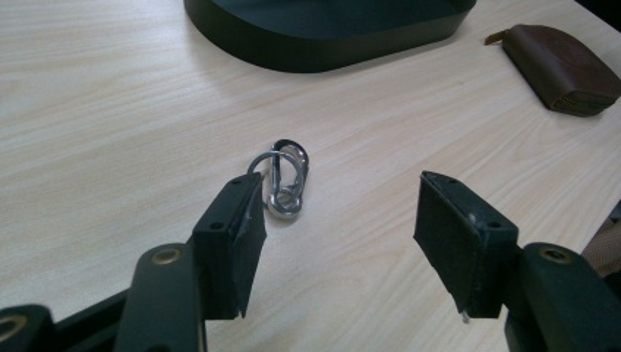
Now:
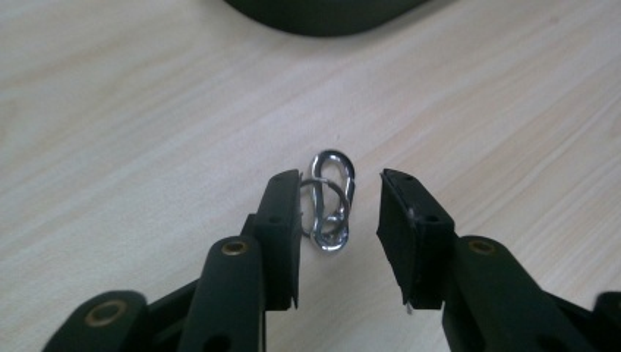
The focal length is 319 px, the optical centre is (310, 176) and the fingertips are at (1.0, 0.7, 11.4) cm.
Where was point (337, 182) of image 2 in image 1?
[294, 158]
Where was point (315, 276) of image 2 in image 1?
[273, 241]
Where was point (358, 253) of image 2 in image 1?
[313, 225]
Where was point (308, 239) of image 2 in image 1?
[267, 210]
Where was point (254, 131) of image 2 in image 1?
[224, 125]
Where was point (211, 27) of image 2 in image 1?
[198, 55]
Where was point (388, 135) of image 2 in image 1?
[338, 140]
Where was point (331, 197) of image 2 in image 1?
[289, 170]
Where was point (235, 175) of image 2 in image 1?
[201, 155]
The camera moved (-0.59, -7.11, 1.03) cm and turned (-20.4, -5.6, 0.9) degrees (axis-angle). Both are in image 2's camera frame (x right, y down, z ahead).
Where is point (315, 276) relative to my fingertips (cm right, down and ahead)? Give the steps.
In image 1: (273, 241)
Lens distortion: small
With the camera's turn undone = (273, 241) rotated by (20.4, 5.6, -0.9) degrees = (305, 126)
Shift in y = 126 − 276 = -150 px
Pixels from centre = 126 − 176 = -50 px
Depth = (focal length × move down − pixels from centre × move ahead) ÷ shift = (319 × (-7.11) − (-50) × 1.03) ÷ (-150) = (-2268.09 − (-51.5)) ÷ (-150) = -2216.59 ÷ (-150) = 14.8 cm
Right of the camera = (x − centre x) × depth ÷ focal length = (315 − 310) × 14.8 ÷ 319 = 0.2 cm
Down from the camera = (y − centre y) × depth ÷ focal length = (276 − 176) × 14.8 ÷ 319 = 4.6 cm
From the fingertips = (right, down, depth) − fingertips = (0.2, 4.6, 14.8) − (1.0, 0.7, 11.4) = (-0.8, 3.9, 3.4) cm
Would the fingertips close on that exact spot? no
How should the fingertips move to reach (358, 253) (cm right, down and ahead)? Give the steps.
In image 1: (313, 225)
Lens distortion: small
With the camera's turn undone = (313, 225) rotated by (20.4, 5.6, -0.9) degrees = (345, 110)
Shift in y = 110 − 253 = -143 px
Pixels from centre = 110 − 176 = -66 px
Depth = (focal length × move down − pixels from centre × move ahead) ÷ shift = (319 × (-7.11) − (-66) × 1.03) ÷ (-143) = (-2268.09 − (-67.98)) ÷ (-143) = -2200.11 ÷ (-143) = 15.4 cm
Right of the camera = (x − centre x) × depth ÷ focal length = (358 − 310) × 15.4 ÷ 319 = 2.3 cm
Down from the camera = (y − centre y) × depth ÷ focal length = (253 − 176) × 15.4 ÷ 319 = 3.7 cm
From the fingertips = (right, down, depth) − fingertips = (2.3, 3.7, 15.4) − (1.0, 0.7, 11.4) = (1.3, 3.0, 4.0) cm
Would the fingertips close on that exact spot? no
